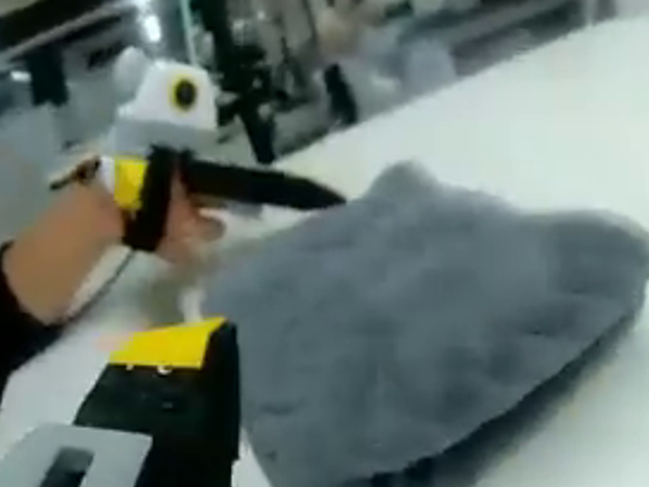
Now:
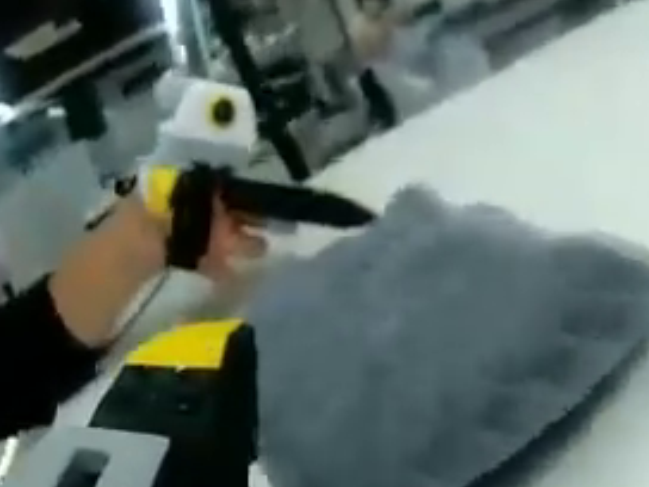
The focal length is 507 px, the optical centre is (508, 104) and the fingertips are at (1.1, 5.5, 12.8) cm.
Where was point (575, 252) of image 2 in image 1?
[576, 224]
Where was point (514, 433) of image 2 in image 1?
[514, 384]
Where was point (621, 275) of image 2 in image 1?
[620, 246]
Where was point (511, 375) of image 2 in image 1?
[506, 335]
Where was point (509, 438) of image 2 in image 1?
[509, 389]
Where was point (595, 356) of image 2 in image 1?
[592, 318]
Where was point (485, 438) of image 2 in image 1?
[482, 390]
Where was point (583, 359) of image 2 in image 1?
[582, 319]
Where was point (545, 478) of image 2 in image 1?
[533, 439]
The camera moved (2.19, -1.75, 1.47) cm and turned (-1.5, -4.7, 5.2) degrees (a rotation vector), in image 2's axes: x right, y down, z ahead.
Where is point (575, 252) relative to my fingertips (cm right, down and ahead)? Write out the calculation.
Same point in image 1: (576, 224)
Lens distortion: small
Corrected for the turn = (576, 224) rotated by (1.5, 4.7, -5.2) degrees = (629, 203)
Parallax in x = 629 - 575 = 54 px
Pixels from centre = 629 - 508 = 121 px
Depth = (focal length × move right - pixels from centre × move ahead) / parallax = (507 × 2.19 - 121 × 1.47) / 54 = (1110.33 - 177.87) / 54 = 932.46 / 54 = 17.3 cm
Right of the camera ≈ 2.3 cm
Down from the camera ≈ 5.2 cm
From the fingertips = (right, down, depth) - fingertips = (2.3, 5.2, 17.3) - (1.1, 5.5, 12.8) = (1.2, -0.3, 4.5) cm
Between the fingers? no
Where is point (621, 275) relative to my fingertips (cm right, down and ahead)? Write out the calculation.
Same point in image 1: (620, 246)
Lens distortion: too large to triangulate
Depth by eye ≈ 16.1 cm
Right of the camera ≈ 3.8 cm
Down from the camera ≈ 5.8 cm
From the fingertips = (right, down, depth) - fingertips = (3.8, 5.8, 16.1) - (1.1, 5.5, 12.8) = (2.7, 0.3, 3.3) cm
Between the fingers? no
